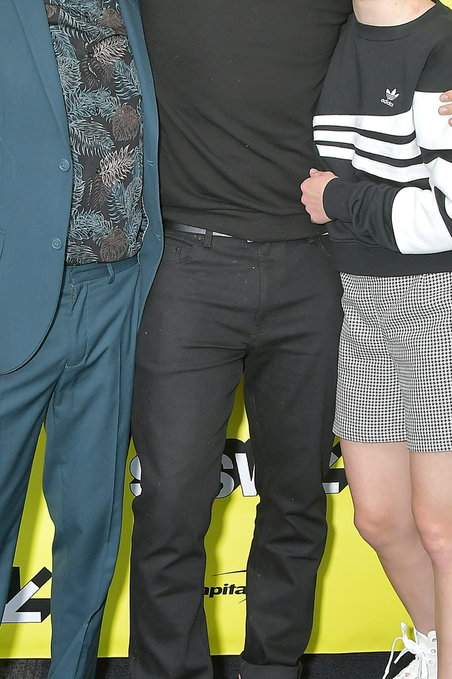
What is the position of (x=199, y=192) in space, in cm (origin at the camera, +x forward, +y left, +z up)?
(214, 5, 28)

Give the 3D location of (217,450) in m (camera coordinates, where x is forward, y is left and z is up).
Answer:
(2.24, 0.02, -0.22)

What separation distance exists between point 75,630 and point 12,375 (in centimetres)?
56

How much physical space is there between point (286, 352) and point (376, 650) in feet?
3.38

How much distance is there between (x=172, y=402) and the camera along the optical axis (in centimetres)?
217

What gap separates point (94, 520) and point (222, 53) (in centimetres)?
91

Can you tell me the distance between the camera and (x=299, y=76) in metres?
2.09

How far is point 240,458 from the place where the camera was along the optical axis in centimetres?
276

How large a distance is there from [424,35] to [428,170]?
23 cm

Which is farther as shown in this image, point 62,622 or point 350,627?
point 350,627

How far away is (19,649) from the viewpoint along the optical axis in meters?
2.83

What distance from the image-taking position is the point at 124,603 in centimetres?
281

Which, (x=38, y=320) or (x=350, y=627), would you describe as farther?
(x=350, y=627)

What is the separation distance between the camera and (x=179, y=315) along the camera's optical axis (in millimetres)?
2147

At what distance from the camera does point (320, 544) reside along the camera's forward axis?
240cm

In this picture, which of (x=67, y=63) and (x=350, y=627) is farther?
(x=350, y=627)

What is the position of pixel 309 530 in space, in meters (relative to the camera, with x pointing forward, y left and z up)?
(2.37, -0.17, -0.39)

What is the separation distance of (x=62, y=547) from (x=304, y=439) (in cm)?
52

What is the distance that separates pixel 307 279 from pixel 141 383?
0.38 meters

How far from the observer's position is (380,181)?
204 cm

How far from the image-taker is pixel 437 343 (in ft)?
6.70
